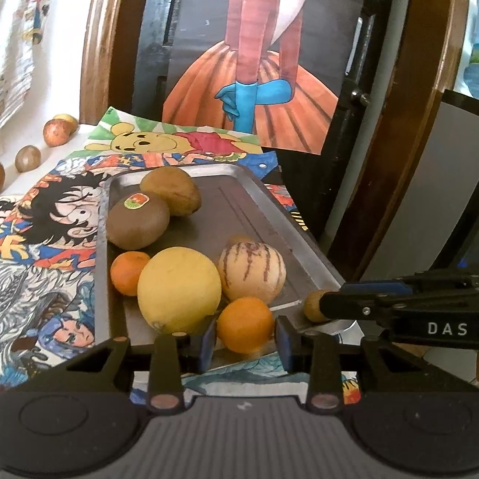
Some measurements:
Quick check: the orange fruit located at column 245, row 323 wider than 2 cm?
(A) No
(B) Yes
(B)
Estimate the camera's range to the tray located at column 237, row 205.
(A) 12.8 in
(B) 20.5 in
(A)
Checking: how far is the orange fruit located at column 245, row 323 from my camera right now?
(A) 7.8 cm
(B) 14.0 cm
(B)
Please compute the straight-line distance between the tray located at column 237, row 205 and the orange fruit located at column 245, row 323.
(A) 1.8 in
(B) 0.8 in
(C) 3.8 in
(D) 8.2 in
(D)
